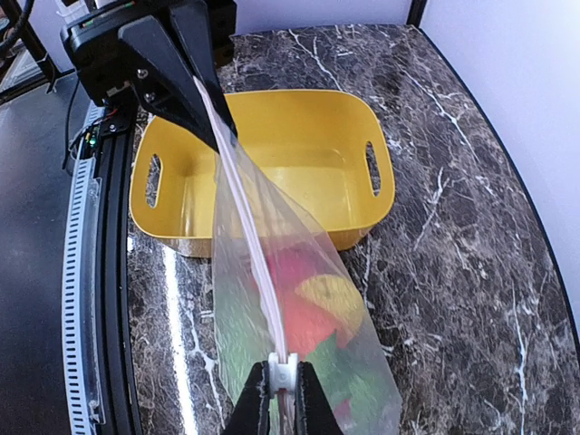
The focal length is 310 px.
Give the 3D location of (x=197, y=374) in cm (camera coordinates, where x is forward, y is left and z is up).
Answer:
(36.2, 11.1, -20.4)

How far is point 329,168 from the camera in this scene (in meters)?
0.481

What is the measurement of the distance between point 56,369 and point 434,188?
67.2 cm

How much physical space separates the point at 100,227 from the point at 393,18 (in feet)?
2.845

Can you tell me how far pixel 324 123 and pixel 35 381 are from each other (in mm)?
620

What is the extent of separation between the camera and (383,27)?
0.667 metres

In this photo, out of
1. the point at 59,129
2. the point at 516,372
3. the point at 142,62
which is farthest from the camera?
the point at 59,129

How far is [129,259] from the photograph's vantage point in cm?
42.8

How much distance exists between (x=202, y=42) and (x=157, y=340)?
0.379 metres

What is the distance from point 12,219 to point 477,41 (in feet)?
3.443

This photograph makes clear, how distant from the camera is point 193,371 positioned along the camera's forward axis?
0.364 meters

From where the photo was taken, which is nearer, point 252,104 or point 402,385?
point 402,385

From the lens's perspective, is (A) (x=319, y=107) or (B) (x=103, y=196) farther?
(B) (x=103, y=196)

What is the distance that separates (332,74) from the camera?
1.912 feet

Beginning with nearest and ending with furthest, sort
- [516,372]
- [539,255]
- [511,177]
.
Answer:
[516,372] → [539,255] → [511,177]

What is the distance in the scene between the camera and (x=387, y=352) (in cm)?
37.0

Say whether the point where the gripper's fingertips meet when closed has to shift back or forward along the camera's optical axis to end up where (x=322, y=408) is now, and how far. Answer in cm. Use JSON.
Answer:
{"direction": "back", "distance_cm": 2.7}

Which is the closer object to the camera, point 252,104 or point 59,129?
point 252,104

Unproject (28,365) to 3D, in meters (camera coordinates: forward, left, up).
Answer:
(0.350, 0.413, -0.240)

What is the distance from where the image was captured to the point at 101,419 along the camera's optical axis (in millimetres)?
325

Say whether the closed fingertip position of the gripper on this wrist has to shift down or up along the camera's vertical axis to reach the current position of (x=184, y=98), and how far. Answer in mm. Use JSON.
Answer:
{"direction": "up", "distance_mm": 106}

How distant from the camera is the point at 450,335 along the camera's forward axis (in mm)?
371

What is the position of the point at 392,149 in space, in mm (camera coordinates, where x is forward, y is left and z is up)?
(501, -191, 119)

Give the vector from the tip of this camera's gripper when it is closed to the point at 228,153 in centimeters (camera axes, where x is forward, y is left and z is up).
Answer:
(3.5, 2.3, 7.9)

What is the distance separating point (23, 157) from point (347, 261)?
71.5 centimetres

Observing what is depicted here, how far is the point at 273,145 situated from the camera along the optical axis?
1.599 feet

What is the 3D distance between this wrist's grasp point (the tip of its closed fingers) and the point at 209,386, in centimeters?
32.4
